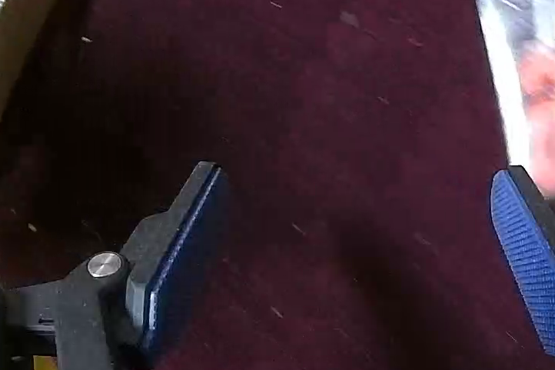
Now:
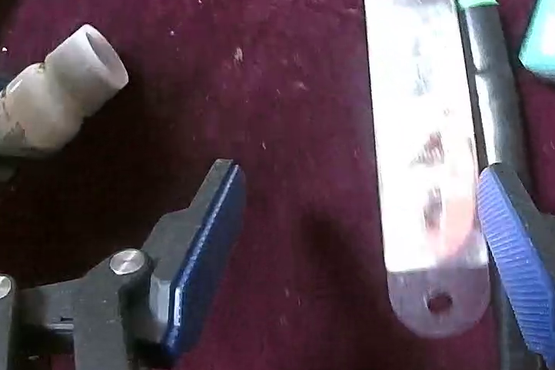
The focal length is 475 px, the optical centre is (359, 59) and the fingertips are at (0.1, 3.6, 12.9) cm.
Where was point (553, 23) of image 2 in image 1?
out of view
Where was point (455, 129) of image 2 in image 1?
out of view
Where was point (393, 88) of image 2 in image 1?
[504, 35]
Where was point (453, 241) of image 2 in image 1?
out of view
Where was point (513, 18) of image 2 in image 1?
out of view
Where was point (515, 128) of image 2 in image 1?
out of view
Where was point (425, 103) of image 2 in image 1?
[535, 46]
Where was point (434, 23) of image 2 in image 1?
out of view
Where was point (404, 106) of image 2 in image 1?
[516, 50]
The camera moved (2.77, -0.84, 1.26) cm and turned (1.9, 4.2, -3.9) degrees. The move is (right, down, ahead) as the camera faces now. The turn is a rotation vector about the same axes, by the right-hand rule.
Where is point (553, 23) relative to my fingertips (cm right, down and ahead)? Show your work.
Same point in image 1: out of view, so can't triangulate
Depth by eye ~ 13.5 cm
Right of the camera ~ 5.9 cm
Down from the camera ~ -1.1 cm
From the fingertips = (right, down, depth) - fingertips = (5.9, -1.1, 13.5) - (0.1, 3.6, 12.9) = (5.8, -4.7, 0.6) cm
Is that point where the fingertips would close? no
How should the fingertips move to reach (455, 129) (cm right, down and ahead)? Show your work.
Same point in image 1: out of view, so can't triangulate
Depth by eye ~ 13.3 cm
Right of the camera = (x - centre x) * depth / focal length = (455 - 359) * 13.3 / 475 = 2.7 cm
Down from the camera = (y - centre y) * depth / focal length = (129 - 59) * 13.3 / 475 = 2.0 cm
From the fingertips = (right, down, depth) - fingertips = (2.7, 2.0, 13.3) - (0.1, 3.6, 12.9) = (2.6, -1.6, 0.4) cm
Is that point where the fingertips would close? maybe
